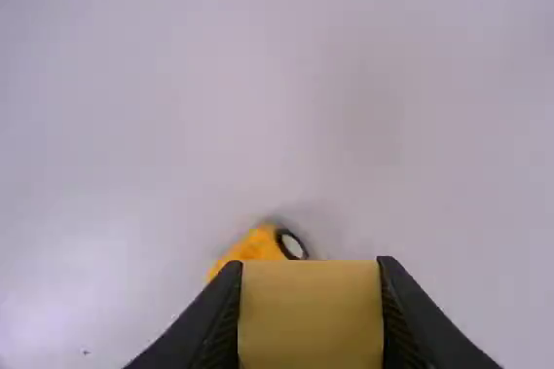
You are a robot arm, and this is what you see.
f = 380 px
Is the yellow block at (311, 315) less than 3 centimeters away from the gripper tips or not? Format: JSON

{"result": true}

